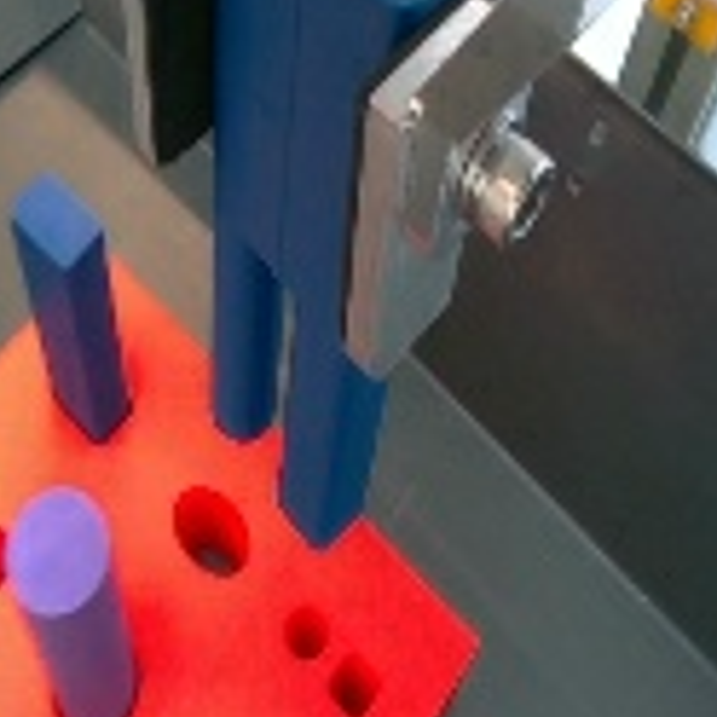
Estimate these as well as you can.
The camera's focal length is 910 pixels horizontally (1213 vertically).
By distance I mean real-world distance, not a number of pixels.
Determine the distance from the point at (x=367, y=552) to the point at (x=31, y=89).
31.8 centimeters.
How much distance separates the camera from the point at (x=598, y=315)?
42.2 centimeters.
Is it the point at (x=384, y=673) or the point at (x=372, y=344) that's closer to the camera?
The point at (x=372, y=344).
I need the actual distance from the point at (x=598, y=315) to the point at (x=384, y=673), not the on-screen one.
15.5 centimeters.
